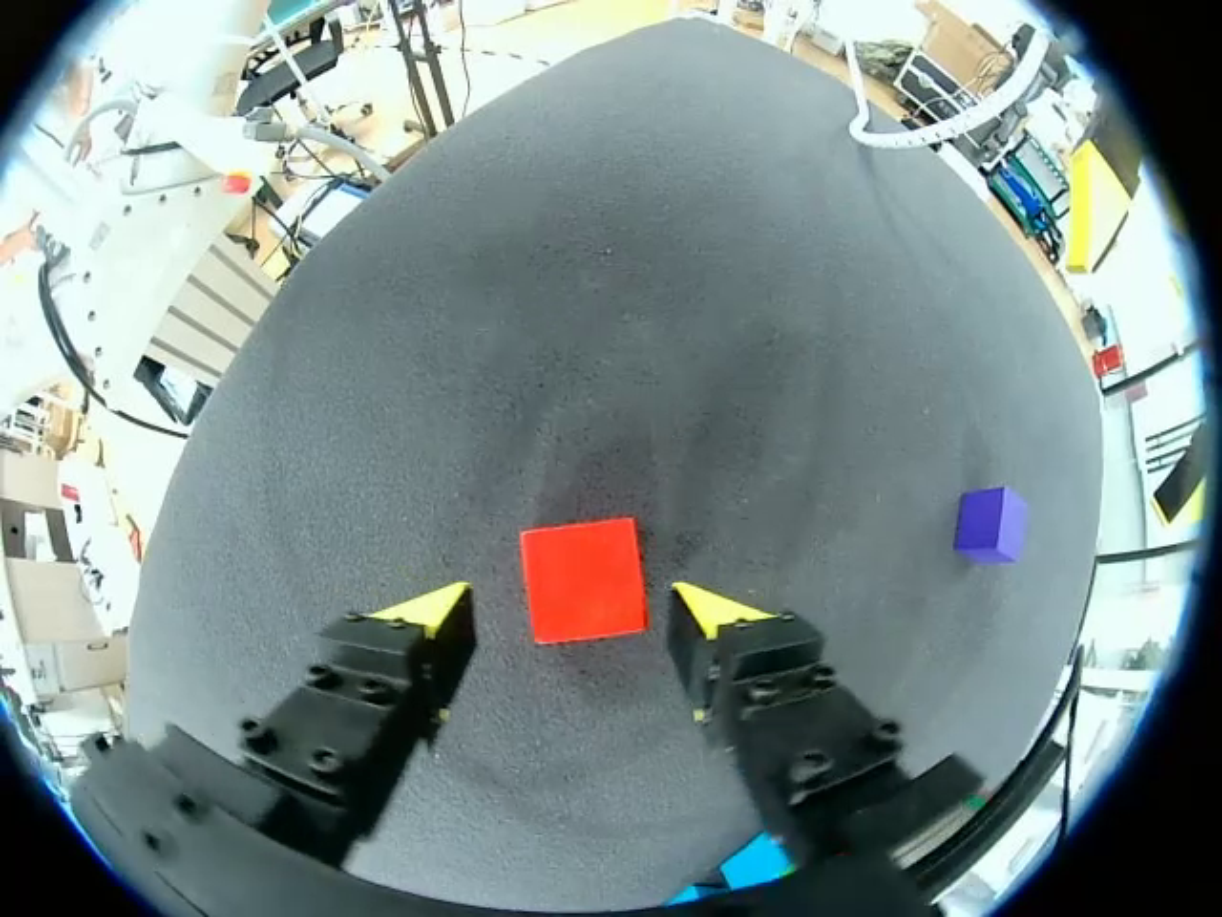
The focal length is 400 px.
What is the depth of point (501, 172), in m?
0.16
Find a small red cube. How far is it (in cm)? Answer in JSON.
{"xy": [583, 574], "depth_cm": 9.7}
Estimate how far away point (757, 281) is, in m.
0.15
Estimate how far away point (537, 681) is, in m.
0.12
